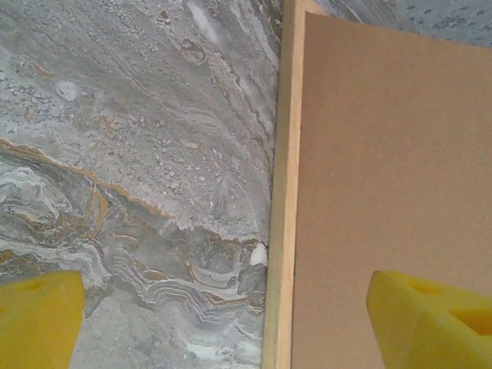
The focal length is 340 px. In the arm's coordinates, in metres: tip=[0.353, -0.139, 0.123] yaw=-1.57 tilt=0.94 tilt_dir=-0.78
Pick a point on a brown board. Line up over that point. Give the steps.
Brown board: at (391, 171)
Spot straight below the gripper: (79, 257)
Offset right in the picture ≈ 0.237 m
Offset up in the picture ≈ 0.060 m
Picture right, in the arm's axes = (cos(yaw), sin(yaw)) = (cos(-1.57), sin(-1.57)) = (0.001, -1.000)
Picture up, in the arm's axes = (-sin(yaw), cos(yaw)) = (1.000, 0.001)
Move = offset right * picture right + offset up * picture up = 0.237 * (0.001, -1.000) + 0.060 * (1.000, 0.001) = (0.060, -0.237) m
Target = tip + move = (0.353, -0.139) + (0.060, -0.237) = (0.413, -0.376) m
Distance to move = sqrt(0.060^2 + (-0.237)^2) = 0.244 m
Already lined up (within 0.02 m)? 0.244 >= 0.02, so no
